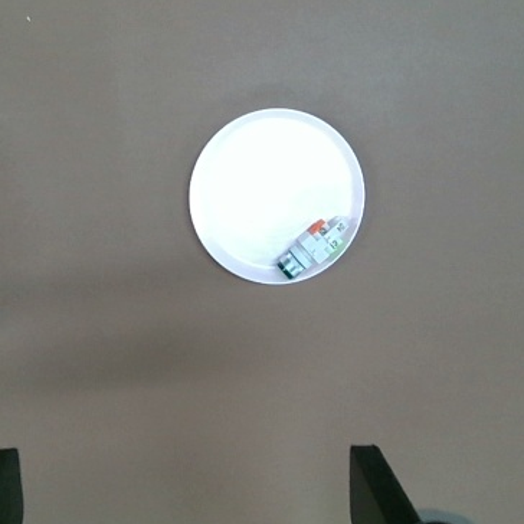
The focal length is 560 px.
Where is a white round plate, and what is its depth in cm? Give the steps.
Position in the image: (262, 186)
Endpoints: (277, 108), (277, 284)
Apparent size = 284 - 108 = 176 px
Physical size ~ 18.6 cm
Depth = focal length * physical size / apparent size = 560 * 18.6 / 176 = 59.2 cm
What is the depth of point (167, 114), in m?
0.593
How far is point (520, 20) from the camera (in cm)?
57.0
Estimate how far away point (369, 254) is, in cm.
61.3
